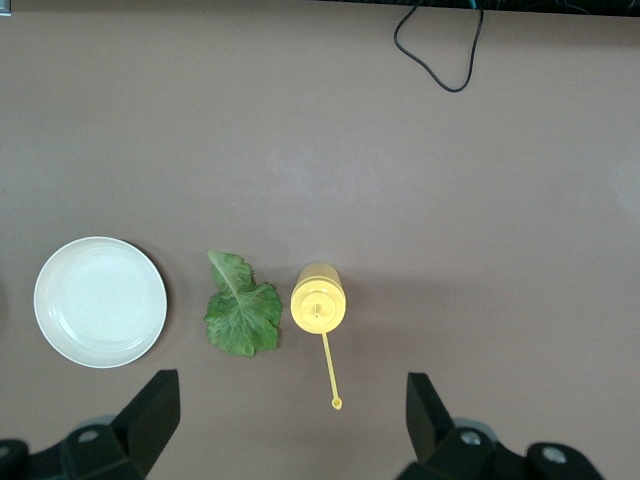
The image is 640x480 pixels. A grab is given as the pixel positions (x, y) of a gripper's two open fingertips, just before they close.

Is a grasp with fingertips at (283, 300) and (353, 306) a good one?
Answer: Yes

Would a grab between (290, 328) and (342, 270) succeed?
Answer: Yes

